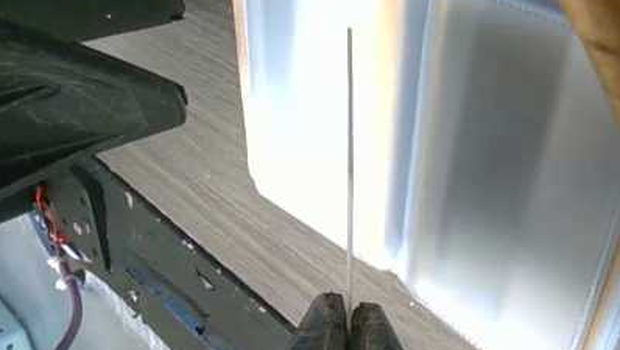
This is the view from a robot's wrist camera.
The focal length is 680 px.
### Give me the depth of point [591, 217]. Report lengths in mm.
153 mm

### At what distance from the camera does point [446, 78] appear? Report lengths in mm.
172 mm

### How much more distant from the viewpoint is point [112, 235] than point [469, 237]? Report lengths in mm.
234 mm

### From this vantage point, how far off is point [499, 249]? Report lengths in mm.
180 mm

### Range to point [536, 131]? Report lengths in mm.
157 mm

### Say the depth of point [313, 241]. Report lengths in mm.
251 mm

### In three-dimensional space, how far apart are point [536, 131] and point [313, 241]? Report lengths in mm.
113 mm

